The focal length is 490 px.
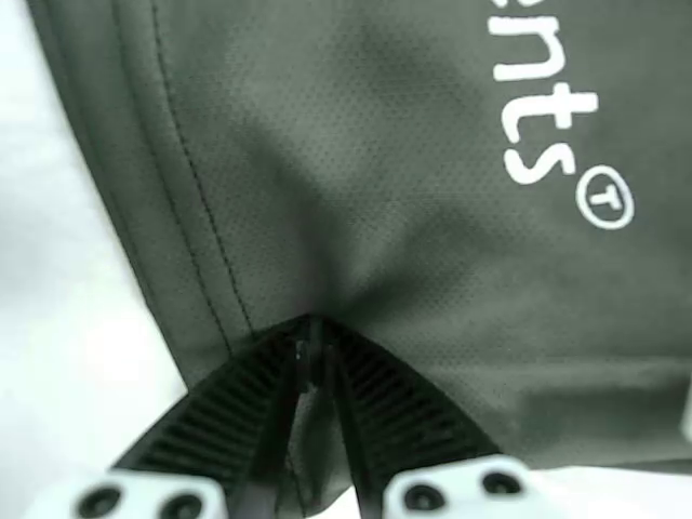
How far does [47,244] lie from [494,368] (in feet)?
0.367

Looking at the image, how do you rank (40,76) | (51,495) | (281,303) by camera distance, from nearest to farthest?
(51,495), (40,76), (281,303)

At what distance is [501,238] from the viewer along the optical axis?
113 millimetres

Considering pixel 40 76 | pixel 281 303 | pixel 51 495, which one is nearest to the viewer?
pixel 51 495

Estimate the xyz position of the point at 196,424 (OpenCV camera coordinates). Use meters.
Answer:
(-0.027, 0.030, 0.089)

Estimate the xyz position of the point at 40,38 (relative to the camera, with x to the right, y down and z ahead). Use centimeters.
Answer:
(-5.7, -4.2, 9.2)

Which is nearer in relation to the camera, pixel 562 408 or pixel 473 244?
pixel 473 244

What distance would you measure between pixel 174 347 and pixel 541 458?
0.106 meters

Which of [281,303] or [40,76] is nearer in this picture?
[40,76]

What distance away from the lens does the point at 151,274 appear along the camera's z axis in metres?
0.112

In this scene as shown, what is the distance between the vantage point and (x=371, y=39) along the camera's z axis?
96mm

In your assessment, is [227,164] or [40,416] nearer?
[227,164]

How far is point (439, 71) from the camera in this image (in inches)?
3.92

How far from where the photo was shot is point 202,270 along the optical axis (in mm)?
113

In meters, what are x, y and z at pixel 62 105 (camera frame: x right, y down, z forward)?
(-0.056, -0.030, 0.097)

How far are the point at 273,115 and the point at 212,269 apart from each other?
0.125ft

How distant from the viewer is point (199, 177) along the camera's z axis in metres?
0.103

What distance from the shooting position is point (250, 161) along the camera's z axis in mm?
102

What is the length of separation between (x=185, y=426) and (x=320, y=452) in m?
0.052

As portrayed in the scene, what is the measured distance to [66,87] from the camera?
0.095 metres

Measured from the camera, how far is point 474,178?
0.107 m

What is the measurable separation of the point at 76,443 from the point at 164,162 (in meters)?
0.087

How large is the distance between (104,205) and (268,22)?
0.052 m
